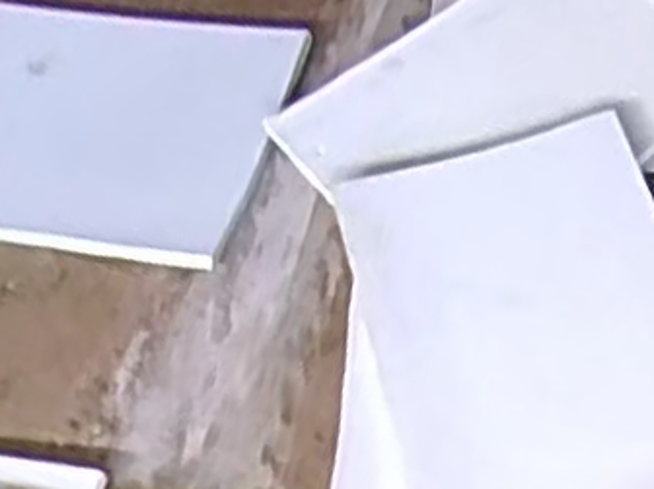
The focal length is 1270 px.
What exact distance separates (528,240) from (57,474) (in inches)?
11.72

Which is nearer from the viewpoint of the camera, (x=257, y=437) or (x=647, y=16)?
(x=257, y=437)

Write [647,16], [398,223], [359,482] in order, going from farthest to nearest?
[647,16] → [398,223] → [359,482]

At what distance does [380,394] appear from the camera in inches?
28.03

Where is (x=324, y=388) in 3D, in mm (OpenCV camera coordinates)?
(-1, 85, 760)

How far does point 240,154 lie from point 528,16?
21.7 cm

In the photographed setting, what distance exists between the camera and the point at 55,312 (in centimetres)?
82.1

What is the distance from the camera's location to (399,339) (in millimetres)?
732

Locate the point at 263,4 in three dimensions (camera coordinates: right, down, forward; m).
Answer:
(-0.046, -0.180, 0.982)

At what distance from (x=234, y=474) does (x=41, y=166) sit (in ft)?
0.883

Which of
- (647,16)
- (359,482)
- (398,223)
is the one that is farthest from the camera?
(647,16)

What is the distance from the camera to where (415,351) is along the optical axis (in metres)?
0.727

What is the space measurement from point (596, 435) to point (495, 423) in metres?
0.056

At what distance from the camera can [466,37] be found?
2.819 ft

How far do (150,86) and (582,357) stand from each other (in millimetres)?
376

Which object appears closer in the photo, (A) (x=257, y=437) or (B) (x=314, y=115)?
(A) (x=257, y=437)

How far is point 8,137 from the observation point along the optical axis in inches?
35.28

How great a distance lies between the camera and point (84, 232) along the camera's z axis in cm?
84.9

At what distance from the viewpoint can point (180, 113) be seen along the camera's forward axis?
0.897m

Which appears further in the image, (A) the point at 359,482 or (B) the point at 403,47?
(B) the point at 403,47

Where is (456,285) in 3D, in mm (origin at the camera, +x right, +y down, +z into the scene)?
(76, 24, 749)

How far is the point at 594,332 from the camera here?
720mm

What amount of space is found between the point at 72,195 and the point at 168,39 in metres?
0.154
